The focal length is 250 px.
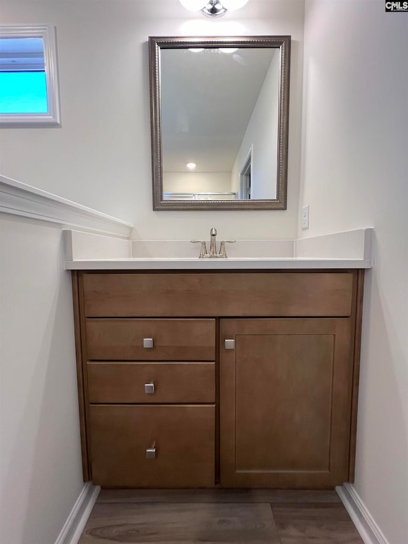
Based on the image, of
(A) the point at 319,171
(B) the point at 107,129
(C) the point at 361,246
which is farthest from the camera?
(B) the point at 107,129

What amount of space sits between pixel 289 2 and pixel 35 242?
5.73ft

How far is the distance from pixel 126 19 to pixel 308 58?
0.99 m

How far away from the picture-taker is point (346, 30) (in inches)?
37.4

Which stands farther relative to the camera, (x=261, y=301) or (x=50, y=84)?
(x=50, y=84)

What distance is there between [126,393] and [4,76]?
194cm

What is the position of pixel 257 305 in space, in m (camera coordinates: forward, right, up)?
(0.88, 0.19, -0.12)

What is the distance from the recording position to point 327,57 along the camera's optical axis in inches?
43.8

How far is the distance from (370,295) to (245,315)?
16.5 inches

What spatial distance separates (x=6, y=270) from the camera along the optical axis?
1.95 ft

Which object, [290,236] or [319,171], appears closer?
[319,171]

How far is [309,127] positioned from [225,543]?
5.80 feet

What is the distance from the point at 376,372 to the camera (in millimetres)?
812

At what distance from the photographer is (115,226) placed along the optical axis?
128cm

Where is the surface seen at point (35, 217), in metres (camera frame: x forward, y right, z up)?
(0.69, -0.46, 0.15)

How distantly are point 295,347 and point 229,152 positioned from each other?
3.61 feet

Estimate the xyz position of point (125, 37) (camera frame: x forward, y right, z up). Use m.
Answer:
(1.37, -0.43, 1.27)

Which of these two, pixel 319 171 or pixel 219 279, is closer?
pixel 219 279

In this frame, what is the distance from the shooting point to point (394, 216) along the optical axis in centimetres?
73

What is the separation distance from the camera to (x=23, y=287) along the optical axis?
650 mm

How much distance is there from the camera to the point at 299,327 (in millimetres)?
890

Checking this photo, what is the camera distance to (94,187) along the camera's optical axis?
1.47m

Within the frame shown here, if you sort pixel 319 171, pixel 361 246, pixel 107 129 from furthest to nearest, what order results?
pixel 107 129 > pixel 319 171 > pixel 361 246
